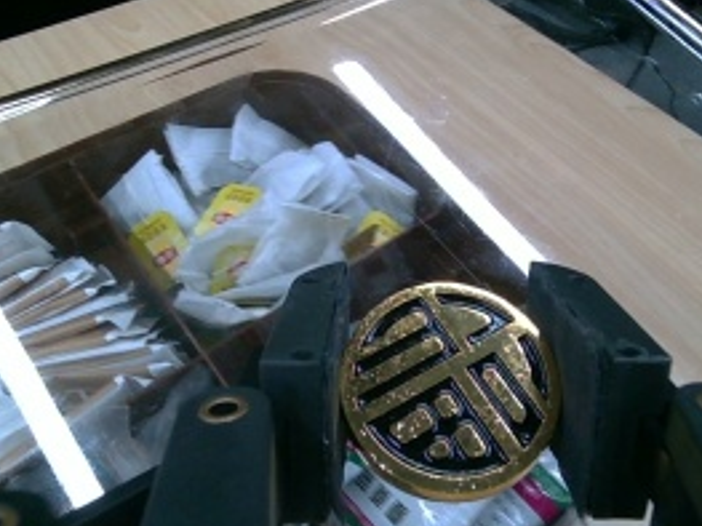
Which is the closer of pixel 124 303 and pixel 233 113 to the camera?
pixel 124 303

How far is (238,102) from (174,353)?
14.8cm

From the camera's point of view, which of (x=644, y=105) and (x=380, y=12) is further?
(x=380, y=12)

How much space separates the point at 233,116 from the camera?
31.1 cm

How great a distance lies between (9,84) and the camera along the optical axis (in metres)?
0.404

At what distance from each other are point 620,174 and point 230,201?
9.31 inches

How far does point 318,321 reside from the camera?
0.082 metres

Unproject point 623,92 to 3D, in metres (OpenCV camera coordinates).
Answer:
(0.194, -0.122, 0.400)

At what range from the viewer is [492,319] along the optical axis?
0.093m

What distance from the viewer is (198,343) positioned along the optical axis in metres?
0.227

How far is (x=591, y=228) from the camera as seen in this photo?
1.061 ft

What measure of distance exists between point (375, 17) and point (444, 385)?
1.386 feet

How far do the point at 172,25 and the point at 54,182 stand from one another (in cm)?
22.0

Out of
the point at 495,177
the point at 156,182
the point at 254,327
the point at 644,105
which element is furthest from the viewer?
the point at 644,105

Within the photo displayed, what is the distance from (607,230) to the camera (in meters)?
0.322

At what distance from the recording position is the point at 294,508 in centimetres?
7.5

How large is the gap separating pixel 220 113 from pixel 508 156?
0.575 feet

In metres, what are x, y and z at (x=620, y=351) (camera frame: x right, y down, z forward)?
(0.034, 0.011, 0.071)

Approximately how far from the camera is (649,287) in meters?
0.298

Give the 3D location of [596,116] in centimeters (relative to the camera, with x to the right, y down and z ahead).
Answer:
(16.7, -10.0, 38.3)

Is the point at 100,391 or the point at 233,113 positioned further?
the point at 233,113

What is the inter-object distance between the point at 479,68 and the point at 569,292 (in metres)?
0.361

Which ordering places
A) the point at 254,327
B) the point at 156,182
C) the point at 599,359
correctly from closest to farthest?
the point at 599,359
the point at 254,327
the point at 156,182
